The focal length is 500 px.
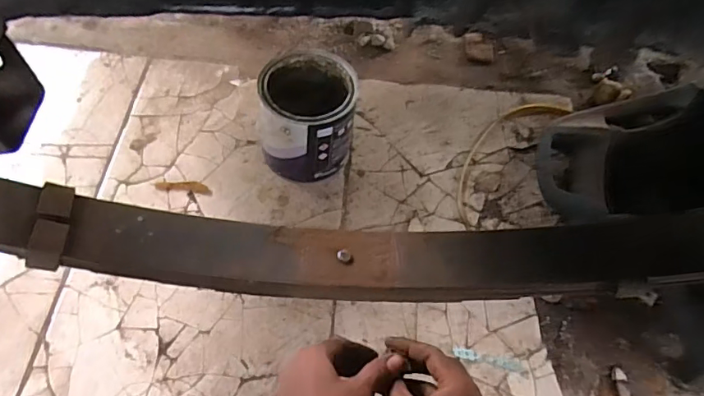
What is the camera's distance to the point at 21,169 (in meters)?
0.740

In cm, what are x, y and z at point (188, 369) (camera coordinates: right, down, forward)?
(-22.1, 23.1, 65.6)

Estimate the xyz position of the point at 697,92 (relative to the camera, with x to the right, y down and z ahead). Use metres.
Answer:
(0.522, -0.159, 0.810)

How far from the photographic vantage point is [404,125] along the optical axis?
88.6 cm

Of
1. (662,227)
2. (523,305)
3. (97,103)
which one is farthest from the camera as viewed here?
(97,103)

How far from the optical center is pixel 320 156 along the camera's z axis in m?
0.766

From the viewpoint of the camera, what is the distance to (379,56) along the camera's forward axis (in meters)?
0.967

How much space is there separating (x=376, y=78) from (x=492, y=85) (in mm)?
210

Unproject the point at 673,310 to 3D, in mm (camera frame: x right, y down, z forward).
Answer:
(475, 167, 780)

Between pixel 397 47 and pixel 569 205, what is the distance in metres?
0.421

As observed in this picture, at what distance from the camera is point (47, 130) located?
2.594 feet

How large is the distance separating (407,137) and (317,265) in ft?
1.465

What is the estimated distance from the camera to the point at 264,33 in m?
0.968

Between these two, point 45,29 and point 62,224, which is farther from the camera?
point 45,29

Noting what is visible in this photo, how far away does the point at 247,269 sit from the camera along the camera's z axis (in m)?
0.463

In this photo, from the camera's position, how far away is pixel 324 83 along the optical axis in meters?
0.840

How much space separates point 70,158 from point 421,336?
2.028 ft

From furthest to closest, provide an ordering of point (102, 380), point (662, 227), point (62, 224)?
point (102, 380), point (662, 227), point (62, 224)

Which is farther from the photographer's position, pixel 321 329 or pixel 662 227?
pixel 321 329

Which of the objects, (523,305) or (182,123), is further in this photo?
(182,123)

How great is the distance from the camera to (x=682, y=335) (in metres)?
0.744

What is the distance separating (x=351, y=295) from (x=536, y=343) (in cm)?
36.7

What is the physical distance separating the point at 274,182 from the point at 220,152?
107mm
